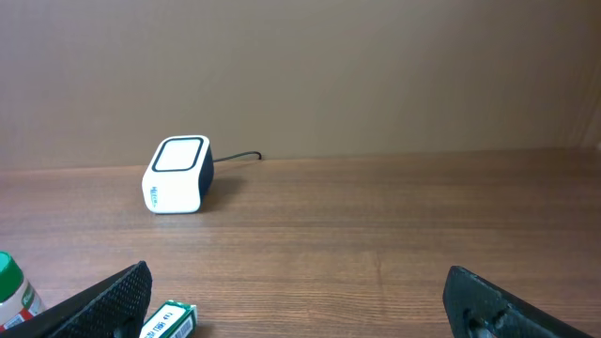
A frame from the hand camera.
[request] The surface at (43,204) is how far from the camera in inches?
[reply] 21.0
[request] Distance, the surface at (394,19) to the surface at (43,204) in inches?
[reply] 27.1
[request] Work out which of the surface at (110,252) and the surface at (392,268) is closer to the camera.
[reply] surface at (392,268)
[request] Give the depth of the surface at (143,171) relative to the camera. (in inches)
[reply] 24.7
[request] Depth of the surface at (192,145) from the viewer in inches?
[reply] 20.0
[request] Checking: how far is the surface at (520,26) from my camera right now in inches?
[reply] 19.8
[request] In three-dimensional space, how far apart are the surface at (192,145) and the surface at (143,171) in inches?
[reply] 7.5
